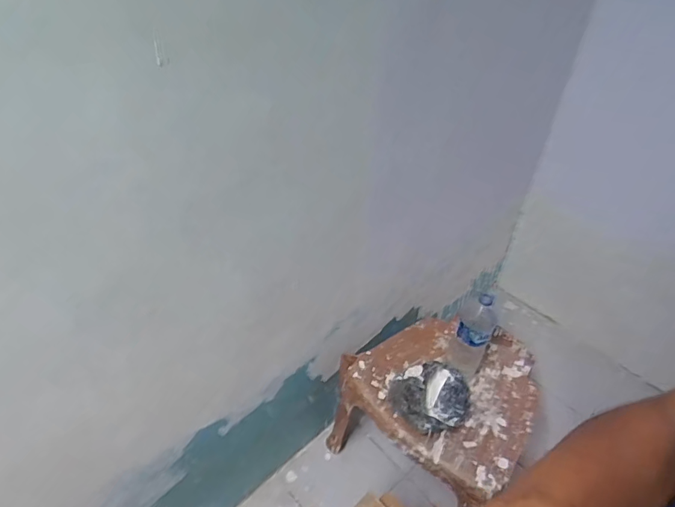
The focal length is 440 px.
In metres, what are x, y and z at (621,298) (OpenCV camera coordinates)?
(1.015, 0.160, 1.571)

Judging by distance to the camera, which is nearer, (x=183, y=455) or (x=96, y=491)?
(x=96, y=491)

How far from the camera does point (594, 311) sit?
1.647 m

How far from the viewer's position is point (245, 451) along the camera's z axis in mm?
1189

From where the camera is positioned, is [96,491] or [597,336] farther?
[597,336]

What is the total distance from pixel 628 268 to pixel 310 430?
117.9 centimetres

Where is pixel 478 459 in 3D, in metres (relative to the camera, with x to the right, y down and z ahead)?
(0.321, 0.468, 0.998)

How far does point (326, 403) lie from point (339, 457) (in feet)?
0.628

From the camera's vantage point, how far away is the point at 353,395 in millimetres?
1161

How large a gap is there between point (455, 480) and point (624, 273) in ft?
3.217

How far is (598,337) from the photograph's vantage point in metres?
1.678

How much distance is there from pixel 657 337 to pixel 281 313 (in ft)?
4.645

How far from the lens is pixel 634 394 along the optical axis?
5.329ft

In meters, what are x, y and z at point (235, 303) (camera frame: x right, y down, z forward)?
(-0.200, 0.097, 0.861)

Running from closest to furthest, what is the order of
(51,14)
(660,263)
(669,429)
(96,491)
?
1. (669,429)
2. (51,14)
3. (96,491)
4. (660,263)

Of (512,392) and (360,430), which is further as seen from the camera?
(360,430)

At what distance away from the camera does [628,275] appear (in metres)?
1.495

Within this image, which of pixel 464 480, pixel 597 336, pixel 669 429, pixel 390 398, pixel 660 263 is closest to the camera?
pixel 669 429

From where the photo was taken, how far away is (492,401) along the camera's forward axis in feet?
3.744

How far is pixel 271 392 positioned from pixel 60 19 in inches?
34.28

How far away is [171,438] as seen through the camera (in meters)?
0.930

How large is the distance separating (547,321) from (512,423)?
83.2 cm

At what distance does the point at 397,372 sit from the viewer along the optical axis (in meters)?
1.153
